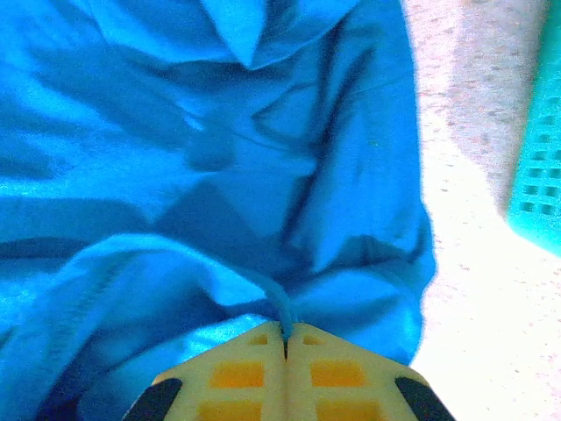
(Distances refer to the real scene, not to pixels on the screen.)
Input: Can you measure pixel column 472, row 252 to pixel column 96, row 154? A rough figure will do. Tell me briefly.
Output: About 9 inches apart.
Input: What's the spatial distance between pixel column 334, row 302 and pixel column 231, row 271? A rough figure will do. Tell me briefly.
Output: Close to 2 inches.
Input: What is the distance between the camera and pixel column 230, row 303? A rough figure will do. Answer in a sentence.
Output: Its depth is about 6 inches.
Input: Of the two, pixel column 187, row 252 and pixel column 472, row 252, which one is farther back? Answer in a sentence.
Output: Pixel column 472, row 252 is the farther one.
Input: In this picture, how far from the camera is pixel column 96, row 154? A rough figure will do. Tell me briefly.
Output: Roughly 5 inches from the viewpoint.
Input: From this vantage point, how far off is pixel column 457, row 141? A rough figure will do. Tell me briefly.
Output: Depth: 8 inches.
Input: Find the distance between pixel column 231, row 271 and the camera. A rough figure will do. Answer in a sentence.
Output: It's roughly 6 inches from the lens.
